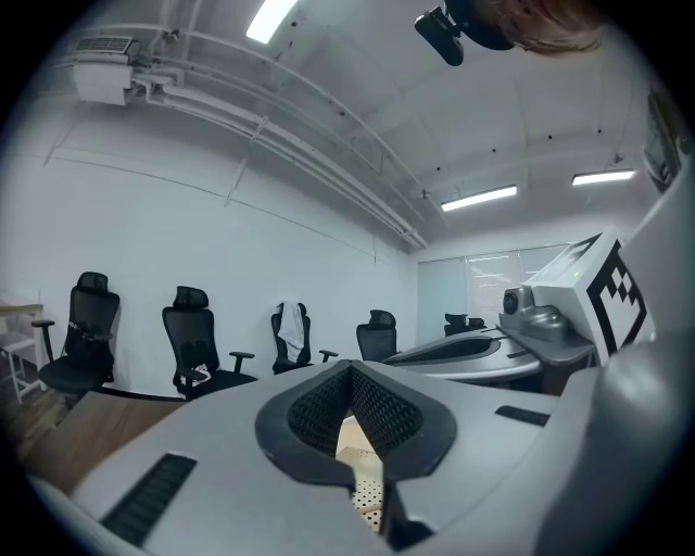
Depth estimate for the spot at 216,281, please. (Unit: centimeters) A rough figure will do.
136 cm.
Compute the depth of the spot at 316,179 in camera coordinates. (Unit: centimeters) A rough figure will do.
Around 228 cm.
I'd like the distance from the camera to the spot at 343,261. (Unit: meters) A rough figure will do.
I'd say 2.46 m.
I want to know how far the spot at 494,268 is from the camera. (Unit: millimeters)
2508 mm or so.
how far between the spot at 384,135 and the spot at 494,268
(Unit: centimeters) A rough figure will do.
About 309 cm apart.
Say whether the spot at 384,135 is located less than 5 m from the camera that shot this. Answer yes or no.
yes
